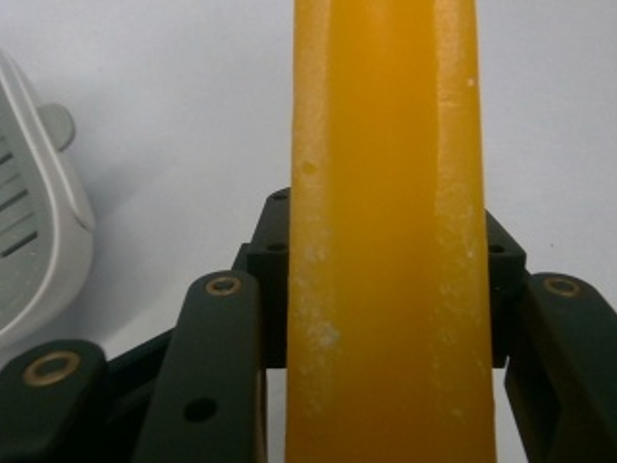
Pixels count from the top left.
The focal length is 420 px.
[request] Which of the orange soap-like bar @ (386, 222) and the spot at pixel (490, 35) is at the front, depth-wise?
[reply] the orange soap-like bar @ (386, 222)
[request] How far apart are the orange soap-like bar @ (386, 222) and the spot at pixel (490, 35) in real space, point to point? A rough figure will do.
[reply] 211 mm
[request] Camera distance of the spot at pixel (33, 159)? A rough figure will do.
[reply] 149 mm
[request] Depth to the spot at pixel (444, 290), please. A rough figure will do.
[reply] 70 mm
[request] How far off is the spot at pixel (444, 290) from the spot at pixel (423, 188)? A rough figure will do.
[reply] 18 mm
[request] How far does the spot at pixel (35, 301) lie from the point of view of this shot? A rough figure will do.
[reply] 144 mm
[request] In terms of distance from the camera, does the spot at pixel (417, 369) exceed the spot at pixel (89, 321)?
[reply] no
[request] How much is the distance from the spot at pixel (89, 321) to the spot at pixel (33, 159)? A rough figure will do.
[reply] 76 mm
